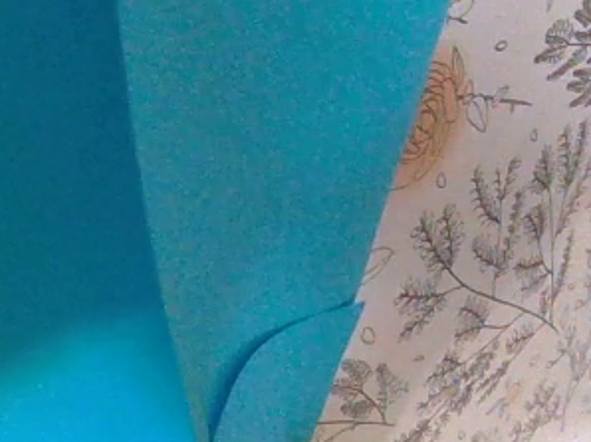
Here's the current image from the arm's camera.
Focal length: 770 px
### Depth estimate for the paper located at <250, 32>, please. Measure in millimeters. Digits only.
105

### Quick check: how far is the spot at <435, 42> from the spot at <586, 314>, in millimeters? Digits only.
172

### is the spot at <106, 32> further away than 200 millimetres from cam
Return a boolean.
False

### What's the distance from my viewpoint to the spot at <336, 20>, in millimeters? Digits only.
118

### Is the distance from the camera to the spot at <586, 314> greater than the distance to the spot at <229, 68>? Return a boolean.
True

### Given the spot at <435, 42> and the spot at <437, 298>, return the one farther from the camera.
spot at <437, 298>

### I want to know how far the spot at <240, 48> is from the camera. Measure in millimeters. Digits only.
105

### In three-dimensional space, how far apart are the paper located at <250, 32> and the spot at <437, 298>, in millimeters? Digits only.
104

